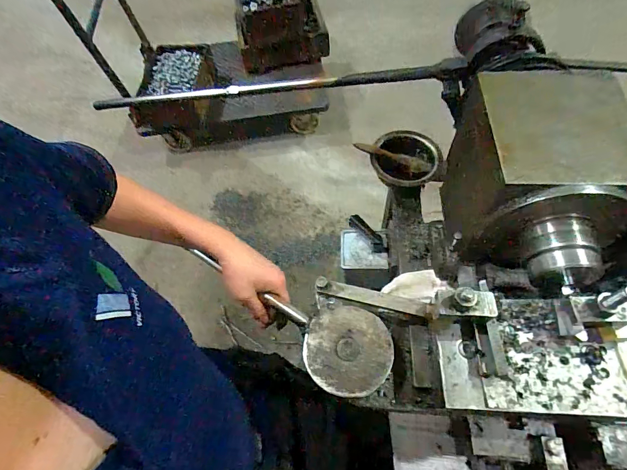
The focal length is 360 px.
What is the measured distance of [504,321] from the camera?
15.11 inches

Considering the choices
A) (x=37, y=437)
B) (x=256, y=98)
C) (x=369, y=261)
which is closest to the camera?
(x=37, y=437)

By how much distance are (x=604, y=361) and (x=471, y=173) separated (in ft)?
0.953

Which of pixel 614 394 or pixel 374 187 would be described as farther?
pixel 374 187

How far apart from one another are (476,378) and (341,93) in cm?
130.0

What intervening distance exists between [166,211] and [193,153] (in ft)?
4.340

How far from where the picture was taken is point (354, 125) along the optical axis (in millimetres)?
1565

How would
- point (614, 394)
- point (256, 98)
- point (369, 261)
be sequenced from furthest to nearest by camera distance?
point (256, 98) > point (369, 261) > point (614, 394)

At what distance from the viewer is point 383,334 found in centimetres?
41.4

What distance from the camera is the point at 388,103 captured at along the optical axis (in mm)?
1390

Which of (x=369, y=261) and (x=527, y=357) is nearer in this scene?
(x=527, y=357)

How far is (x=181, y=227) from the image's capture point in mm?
450

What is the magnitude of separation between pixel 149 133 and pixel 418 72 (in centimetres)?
146.0

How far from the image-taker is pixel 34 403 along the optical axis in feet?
0.570

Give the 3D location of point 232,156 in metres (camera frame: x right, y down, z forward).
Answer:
(-0.368, -0.356, 1.649)

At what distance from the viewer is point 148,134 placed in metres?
1.671

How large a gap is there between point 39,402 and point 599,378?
0.448 meters

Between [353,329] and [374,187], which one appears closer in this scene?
[353,329]

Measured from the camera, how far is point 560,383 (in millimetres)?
352

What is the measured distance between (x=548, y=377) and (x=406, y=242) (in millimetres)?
354

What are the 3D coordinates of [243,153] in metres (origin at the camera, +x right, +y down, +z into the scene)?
(-0.316, -0.366, 1.636)

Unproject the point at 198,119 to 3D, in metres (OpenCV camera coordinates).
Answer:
(-0.527, -0.528, 1.665)

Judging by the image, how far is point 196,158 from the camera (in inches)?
65.85
